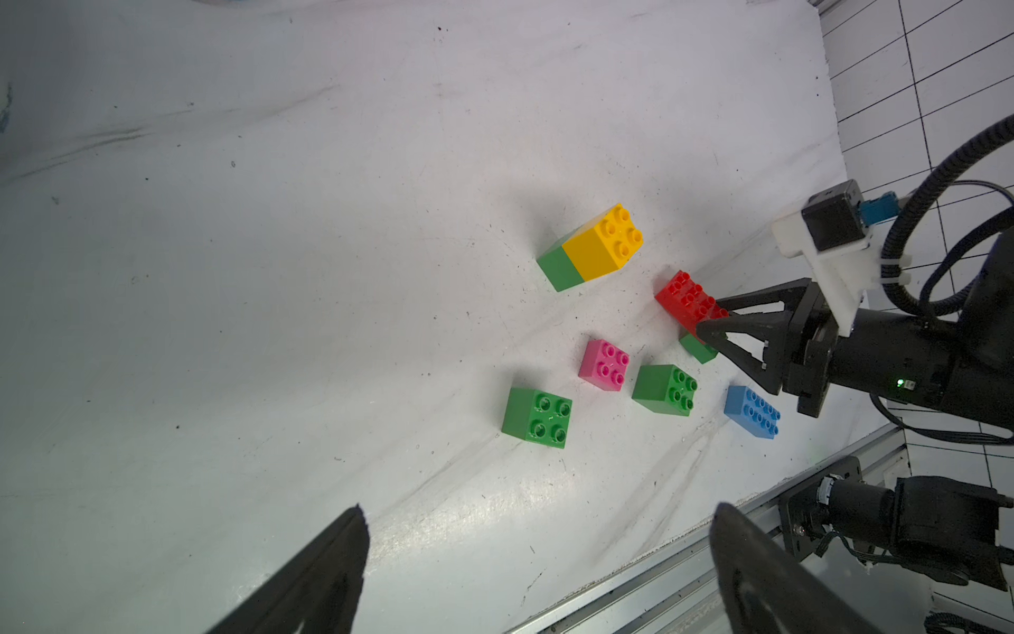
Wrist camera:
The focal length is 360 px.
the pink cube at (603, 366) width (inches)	1.4
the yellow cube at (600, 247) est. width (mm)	47
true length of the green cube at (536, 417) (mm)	45
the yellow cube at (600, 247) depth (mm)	232
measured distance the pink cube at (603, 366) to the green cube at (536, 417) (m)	0.081
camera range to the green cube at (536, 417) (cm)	23.4
